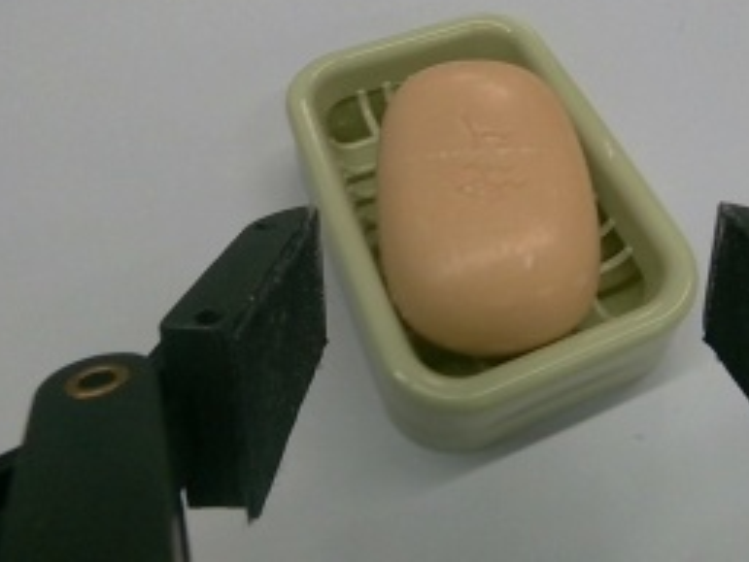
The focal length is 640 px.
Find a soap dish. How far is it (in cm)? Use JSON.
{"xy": [464, 400], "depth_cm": 14.0}
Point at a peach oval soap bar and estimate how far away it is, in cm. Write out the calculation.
Pixel: (485, 199)
Endpoints: (380, 214), (593, 201)
Span in the image = sqrt((593 - 380)**2 + (214 - 201)**2) = 213 px
True span ~ 5.4 cm
Distance from the camera = focal length * true span / span in the image = 640 * 5.4 / 213 = 16.2 cm
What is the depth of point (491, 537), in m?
0.153
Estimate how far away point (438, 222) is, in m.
0.153
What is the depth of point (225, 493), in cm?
6.8
